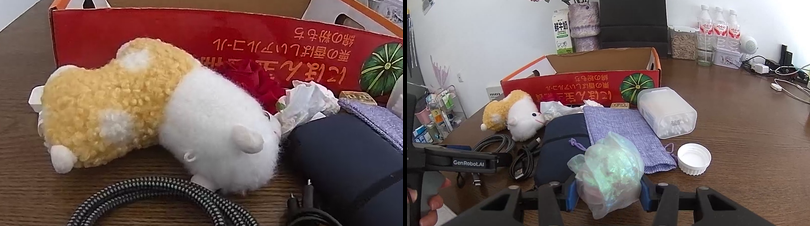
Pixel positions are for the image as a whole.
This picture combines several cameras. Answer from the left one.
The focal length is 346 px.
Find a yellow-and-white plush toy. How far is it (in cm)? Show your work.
Position in the image: (156, 112)
Endpoints: (40, 98), (283, 127)
Size in pixels = √((283 - 40)² + (127 - 98)²) = 245 px
Physical size ≈ 13.9 cm
Distance from the camera = focal length × physical size / size in pixels = 346 × 13.9 / 245 = 19.6 cm
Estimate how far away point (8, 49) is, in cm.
35.6
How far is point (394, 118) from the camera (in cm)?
24.1
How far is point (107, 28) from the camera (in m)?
0.231
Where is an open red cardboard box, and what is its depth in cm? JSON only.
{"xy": [230, 43], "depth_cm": 24.2}
